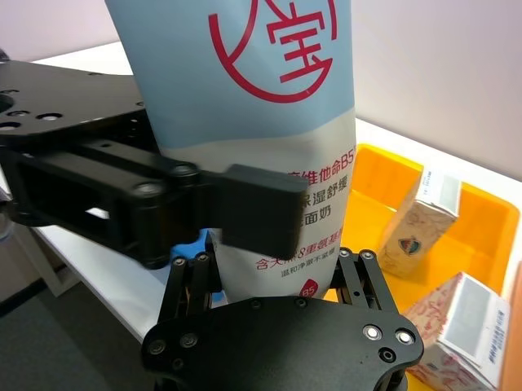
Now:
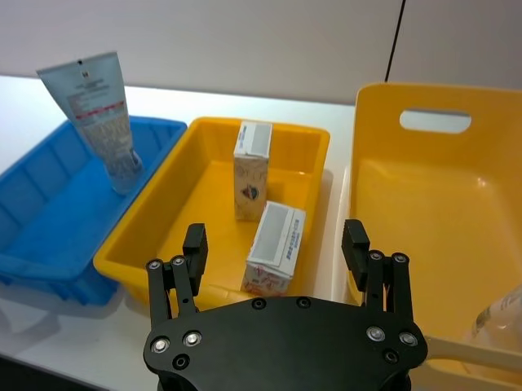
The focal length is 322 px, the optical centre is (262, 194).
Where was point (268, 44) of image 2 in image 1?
[451, 89]
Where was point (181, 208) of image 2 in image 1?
hidden
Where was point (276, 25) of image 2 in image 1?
[471, 72]
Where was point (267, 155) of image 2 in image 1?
[455, 214]
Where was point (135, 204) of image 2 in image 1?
hidden
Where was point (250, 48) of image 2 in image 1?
[427, 88]
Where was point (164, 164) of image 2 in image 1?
hidden
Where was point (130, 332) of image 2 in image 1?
hidden
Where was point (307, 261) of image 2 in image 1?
hidden
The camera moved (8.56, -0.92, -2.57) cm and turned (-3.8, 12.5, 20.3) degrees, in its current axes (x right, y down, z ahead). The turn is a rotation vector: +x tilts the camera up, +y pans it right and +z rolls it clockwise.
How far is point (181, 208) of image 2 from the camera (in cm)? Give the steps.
Match in image 1: hidden, so can't triangulate
Depth ≈ 38.8 cm
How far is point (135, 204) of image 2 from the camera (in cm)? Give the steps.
Match in image 1: hidden, so can't triangulate
Depth ≈ 31.2 cm
